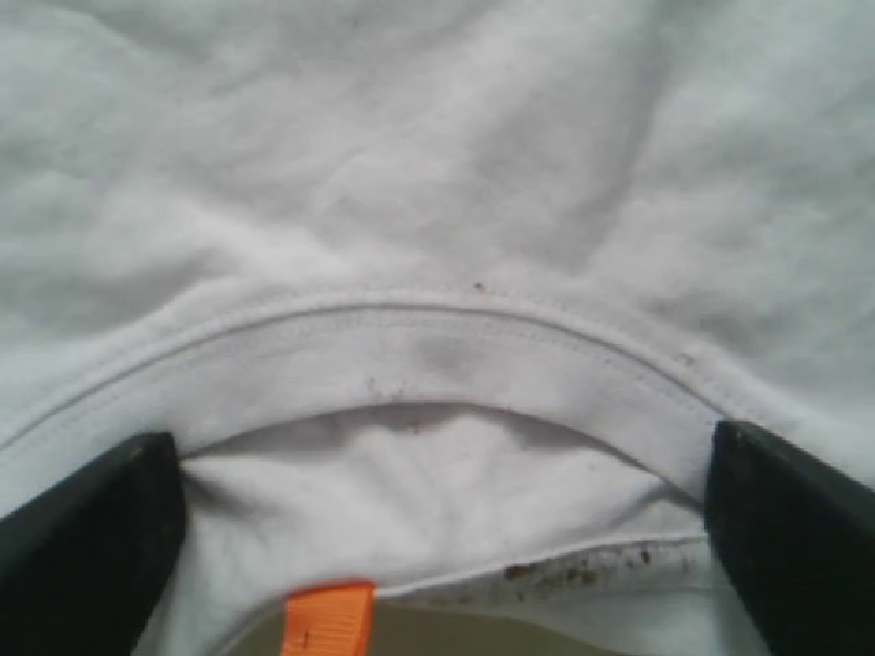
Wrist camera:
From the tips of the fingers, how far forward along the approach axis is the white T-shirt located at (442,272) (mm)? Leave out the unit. 24
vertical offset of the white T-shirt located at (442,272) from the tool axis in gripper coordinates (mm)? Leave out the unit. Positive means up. 30
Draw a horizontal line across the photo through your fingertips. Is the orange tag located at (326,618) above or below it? below
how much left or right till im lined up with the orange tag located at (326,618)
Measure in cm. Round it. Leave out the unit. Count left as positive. 2
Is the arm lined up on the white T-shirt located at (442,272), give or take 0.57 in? no
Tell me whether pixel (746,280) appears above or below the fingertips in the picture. above
